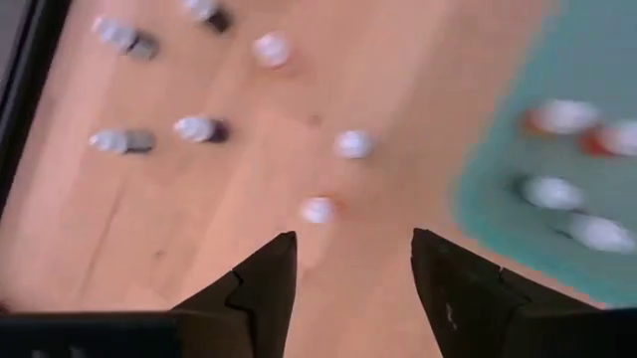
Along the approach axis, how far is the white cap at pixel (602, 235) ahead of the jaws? Roughly 0.057m ahead of the tips.
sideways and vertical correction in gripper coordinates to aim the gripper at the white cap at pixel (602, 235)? Shift 0.143m to the right and 0.031m down.
